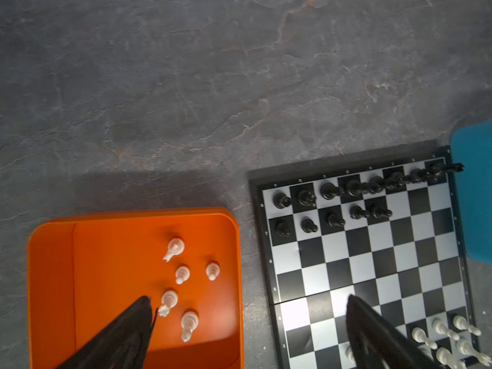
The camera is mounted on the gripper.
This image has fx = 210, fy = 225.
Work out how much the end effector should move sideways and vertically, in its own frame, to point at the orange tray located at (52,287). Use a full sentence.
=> The in-plane displacement from the gripper axis to the orange tray located at (52,287) amounts to 7.5 in to the left and 3.3 in down.
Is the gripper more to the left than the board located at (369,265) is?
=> Yes.
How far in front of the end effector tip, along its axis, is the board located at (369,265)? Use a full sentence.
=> The approach depth from the fingertips to the board located at (369,265) is about 5.1 in.
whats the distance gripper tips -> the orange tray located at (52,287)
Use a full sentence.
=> The gap between the jaw tips and the orange tray located at (52,287) is about 8.7 in.
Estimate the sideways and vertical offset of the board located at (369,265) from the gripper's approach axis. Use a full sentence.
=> The alignment correction needed for the board located at (369,265) in the gripper's own frame is 6.1 in to the right and 4.4 in down.
